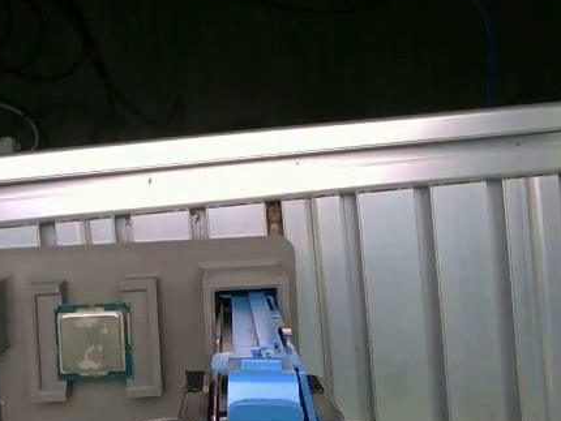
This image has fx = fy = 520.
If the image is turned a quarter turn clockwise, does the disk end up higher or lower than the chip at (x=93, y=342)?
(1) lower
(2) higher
1
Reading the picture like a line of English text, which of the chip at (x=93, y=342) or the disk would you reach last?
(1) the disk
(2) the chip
1
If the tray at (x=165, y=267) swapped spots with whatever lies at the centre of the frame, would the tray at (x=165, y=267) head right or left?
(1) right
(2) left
1
